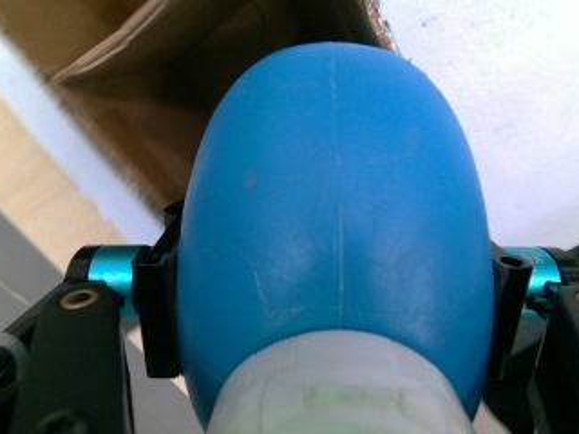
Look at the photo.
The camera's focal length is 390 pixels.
Depth of point 418,214 from the viewer?
7.4 cm
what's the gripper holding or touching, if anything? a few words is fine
a blue bottle with a white cap
How far does point 185,241 lie from the point of view of this shot?
8.0 cm
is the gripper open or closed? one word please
closed
Depth reading at point 33,116?
28.8 cm
Guess how far the bottle near 339,217 is from the lens.
7.2 cm
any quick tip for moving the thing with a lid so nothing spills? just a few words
keep it upright, lid shut
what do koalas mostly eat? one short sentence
koalas mostly eat eucalyptus leaves.
